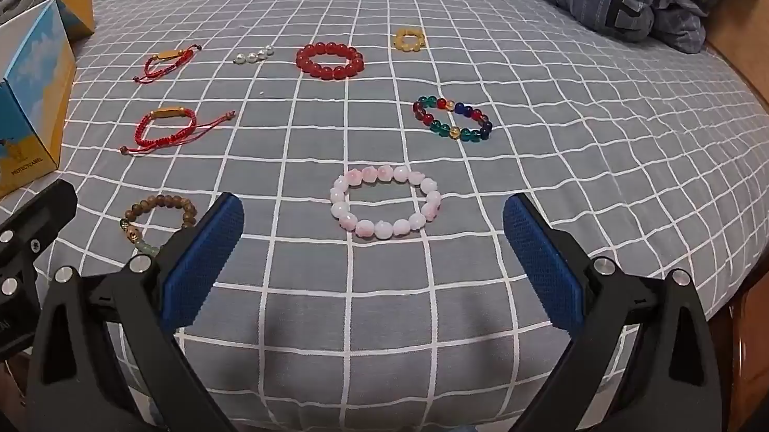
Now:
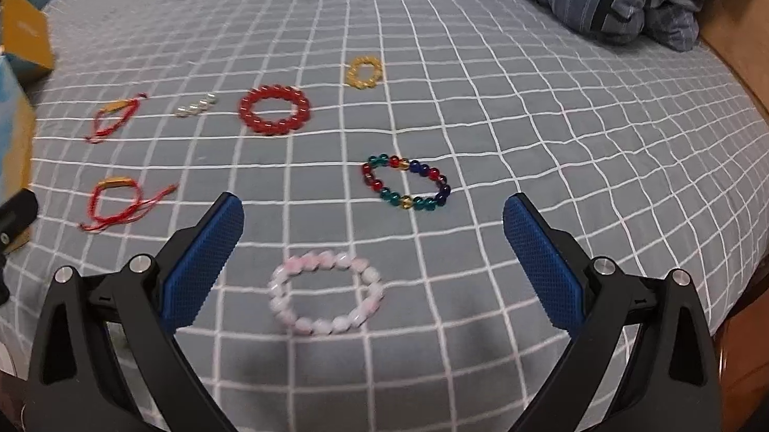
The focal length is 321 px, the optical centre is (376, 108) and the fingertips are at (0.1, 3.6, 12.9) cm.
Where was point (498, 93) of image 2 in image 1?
[527, 63]
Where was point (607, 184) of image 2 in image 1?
[625, 136]
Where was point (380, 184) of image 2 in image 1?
[431, 118]
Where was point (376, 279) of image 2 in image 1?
[433, 188]
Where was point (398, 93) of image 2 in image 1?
[440, 56]
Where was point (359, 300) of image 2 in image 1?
[417, 209]
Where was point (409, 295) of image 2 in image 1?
[463, 206]
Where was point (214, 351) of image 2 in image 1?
[266, 258]
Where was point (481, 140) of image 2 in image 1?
[514, 94]
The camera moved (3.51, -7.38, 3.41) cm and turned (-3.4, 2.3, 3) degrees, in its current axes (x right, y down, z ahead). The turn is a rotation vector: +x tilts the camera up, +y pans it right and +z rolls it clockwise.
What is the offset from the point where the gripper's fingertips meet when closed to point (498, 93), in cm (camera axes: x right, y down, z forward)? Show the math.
In image 1: (527, 63)
Lens distortion: too large to triangulate
Depth by eye ≈ 34.9 cm
Right of the camera ≈ 14.0 cm
Down from the camera ≈ -1.6 cm
From the fingertips = (right, down, depth) - fingertips = (14.0, -1.6, 34.9) - (0.1, 3.6, 12.9) = (13.9, -5.2, 22.0) cm
Would closing now pinch that exact spot? no
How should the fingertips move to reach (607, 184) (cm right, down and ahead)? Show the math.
In image 1: (625, 136)
Lens distortion: too large to triangulate
Depth by eye ≈ 25.0 cm
Right of the camera ≈ 22.8 cm
Down from the camera ≈ 7.6 cm
From the fingertips = (right, down, depth) - fingertips = (22.8, 7.6, 25.0) - (0.1, 3.6, 12.9) = (22.7, 4.0, 12.1) cm
Would closing now pinch that exact spot? no
